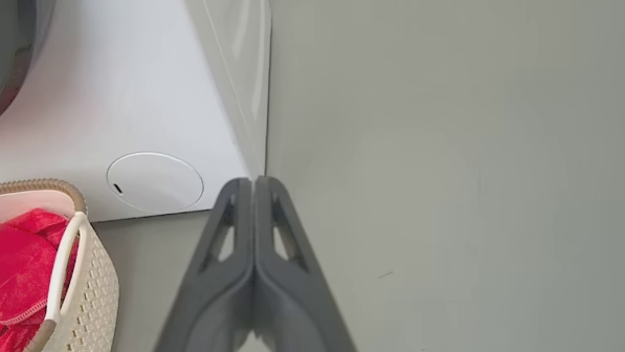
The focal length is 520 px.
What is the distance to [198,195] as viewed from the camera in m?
0.540

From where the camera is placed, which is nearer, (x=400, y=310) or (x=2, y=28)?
(x=2, y=28)

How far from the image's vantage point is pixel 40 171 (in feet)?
1.664

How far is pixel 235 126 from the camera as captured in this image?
1.565 feet

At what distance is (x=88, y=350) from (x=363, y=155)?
34.2 cm

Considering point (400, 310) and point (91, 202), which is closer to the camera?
point (400, 310)

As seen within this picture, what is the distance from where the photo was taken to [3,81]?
1.206 feet

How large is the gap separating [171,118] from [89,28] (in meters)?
0.111

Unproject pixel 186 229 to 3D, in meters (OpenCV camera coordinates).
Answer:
(-0.138, 0.060, 0.568)

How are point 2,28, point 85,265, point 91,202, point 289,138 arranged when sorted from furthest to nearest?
point 289,138, point 91,202, point 85,265, point 2,28

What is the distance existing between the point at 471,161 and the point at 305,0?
0.421m

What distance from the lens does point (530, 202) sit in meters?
0.517

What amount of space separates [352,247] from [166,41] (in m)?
0.265

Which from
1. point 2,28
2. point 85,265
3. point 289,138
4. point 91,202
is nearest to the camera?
point 2,28

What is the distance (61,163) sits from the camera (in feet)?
1.639

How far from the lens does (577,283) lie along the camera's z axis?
1.505 feet

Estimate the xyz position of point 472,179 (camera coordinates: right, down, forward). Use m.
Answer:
(0.159, 0.002, 0.546)

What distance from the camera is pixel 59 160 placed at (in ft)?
1.623

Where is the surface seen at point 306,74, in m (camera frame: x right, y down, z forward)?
(-0.007, -0.140, 0.706)

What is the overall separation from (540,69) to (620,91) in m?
0.083

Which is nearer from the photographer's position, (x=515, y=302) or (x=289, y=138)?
(x=515, y=302)

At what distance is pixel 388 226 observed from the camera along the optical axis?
52.6 cm

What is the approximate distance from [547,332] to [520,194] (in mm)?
136
